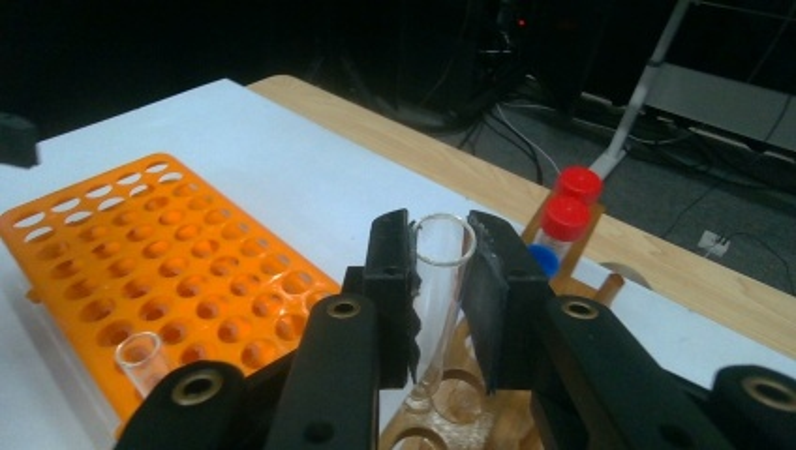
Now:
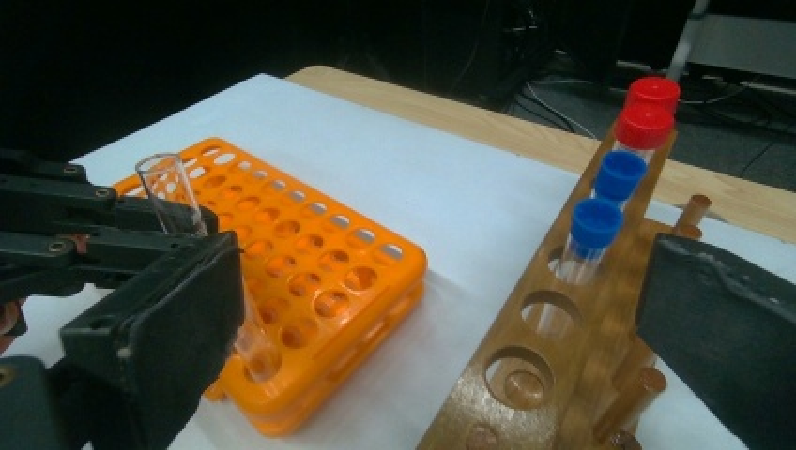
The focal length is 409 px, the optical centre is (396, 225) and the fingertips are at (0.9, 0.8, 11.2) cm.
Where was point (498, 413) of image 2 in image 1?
out of view
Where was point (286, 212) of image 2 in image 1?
[225, 247]
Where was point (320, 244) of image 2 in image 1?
[255, 284]
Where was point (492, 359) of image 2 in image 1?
[396, 439]
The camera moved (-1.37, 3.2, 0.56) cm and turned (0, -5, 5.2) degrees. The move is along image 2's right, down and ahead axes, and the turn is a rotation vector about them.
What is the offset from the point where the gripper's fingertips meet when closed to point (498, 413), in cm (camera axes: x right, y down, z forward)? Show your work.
Match in image 1: out of view, so can't triangulate
Depth ≈ 13.1 cm
Right of the camera = (x - centre x) · depth / focal length = (498 - 396) · 13.1 / 409 = 3.3 cm
Down from the camera = (y - centre y) · depth / focal length = (413 - 225) · 13.1 / 409 = 6.0 cm
Offset = (right, down, depth) - fingertips = (3.3, 6.0, 13.1) - (0.9, 0.8, 11.2) = (2.4, 5.2, 1.9) cm
Would the fingertips close on that exact spot? no
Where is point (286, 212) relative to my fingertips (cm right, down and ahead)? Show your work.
Match in image 1: (225, 247)
Lens distortion: small
Without the rotation = (225, 247) rotated by (0, 5, -5.2) degrees = (268, 260)
Parallax in y = 260 - 212 = 48 px
Pixels from centre = 260 - 225 = 35 px
Depth = (focal length · move down - pixels from centre · move ahead) / parallax = (409 · 3.2 - 35 · 0.56) / 48 = (1308.8 - 19.6) / 48 = 1289.2 / 48 = 26.9 cm
Right of the camera = (x - centre x) · depth / focal length = (286 - 396) · 26.9 / 409 = -7.2 cm
Down from the camera = (y - centre y) · depth / focal length = (212 - 225) · 26.9 / 409 = -0.9 cm
Offset = (right, down, depth) - fingertips = (-7.2, -0.9, 26.9) - (0.9, 0.8, 11.2) = (-8.1, -1.7, 15.7) cm
Would the fingertips close on that exact spot? no
